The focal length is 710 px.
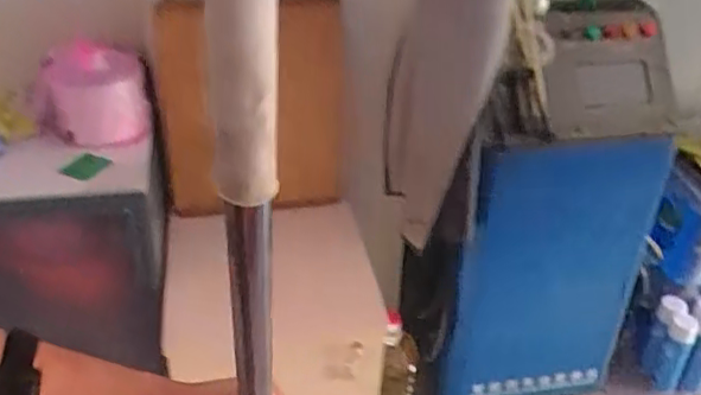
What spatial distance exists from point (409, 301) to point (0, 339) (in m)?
1.085

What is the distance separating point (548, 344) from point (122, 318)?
89.0 centimetres

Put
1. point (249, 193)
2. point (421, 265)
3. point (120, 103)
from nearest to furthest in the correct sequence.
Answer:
point (249, 193) → point (120, 103) → point (421, 265)

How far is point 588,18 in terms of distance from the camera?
1423 mm

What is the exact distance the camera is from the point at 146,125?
4.194 ft

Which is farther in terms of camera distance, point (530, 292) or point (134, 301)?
point (530, 292)

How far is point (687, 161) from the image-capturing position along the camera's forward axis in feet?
5.322

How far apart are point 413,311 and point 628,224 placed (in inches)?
18.31

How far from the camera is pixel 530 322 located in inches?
60.47

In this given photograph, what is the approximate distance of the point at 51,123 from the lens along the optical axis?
4.297 feet

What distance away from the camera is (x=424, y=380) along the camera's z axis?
1541mm

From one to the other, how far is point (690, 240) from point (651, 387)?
1.189 ft

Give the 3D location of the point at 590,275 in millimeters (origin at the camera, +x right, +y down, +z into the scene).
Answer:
(503, 165, 1503)

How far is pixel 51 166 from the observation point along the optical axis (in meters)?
1.174

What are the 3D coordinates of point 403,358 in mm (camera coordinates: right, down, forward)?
(115, 346, 1524)

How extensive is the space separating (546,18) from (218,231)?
0.822 m

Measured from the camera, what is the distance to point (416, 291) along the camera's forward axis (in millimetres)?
1495

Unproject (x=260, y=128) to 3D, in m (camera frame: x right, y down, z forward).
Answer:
(-0.039, -0.030, 0.310)

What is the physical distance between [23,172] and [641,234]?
3.813 feet

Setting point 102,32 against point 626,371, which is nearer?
point 102,32

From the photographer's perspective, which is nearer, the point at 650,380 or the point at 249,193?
the point at 249,193

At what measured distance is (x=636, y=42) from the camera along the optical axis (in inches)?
52.37

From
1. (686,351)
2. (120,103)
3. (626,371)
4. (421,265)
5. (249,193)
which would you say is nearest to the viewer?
(249,193)
